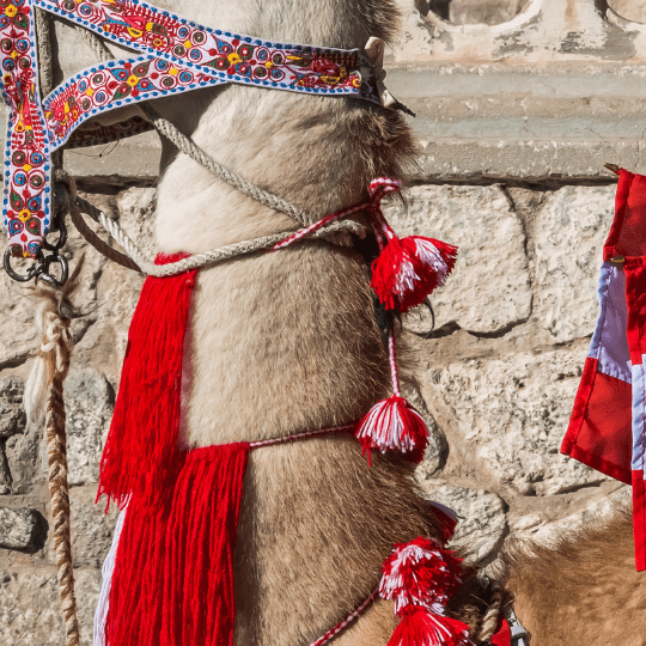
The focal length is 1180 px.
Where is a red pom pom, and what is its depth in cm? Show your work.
Location: (410, 270)
Opposite edges: (376, 292), (451, 244)
Span in pixels = sqrt((451 - 376)^2 + (292 - 244)^2) = 89 px
Actual span: about 5.9 cm
Distance = focal length * actual span / span in pixels = 1180 * 5.9 / 89 = 78.2 cm
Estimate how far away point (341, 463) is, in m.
0.757
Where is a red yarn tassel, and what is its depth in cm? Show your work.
Location: (150, 390)
Opposite edges: (125, 504), (176, 256)
Span in pixels = sqrt((176 - 125)^2 + (504 - 256)^2) = 253 px
Actual span: about 15.9 cm
Distance = focal length * actual span / span in pixels = 1180 * 15.9 / 253 = 74.2 cm
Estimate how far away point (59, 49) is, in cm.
77.2
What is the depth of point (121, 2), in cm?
74.5
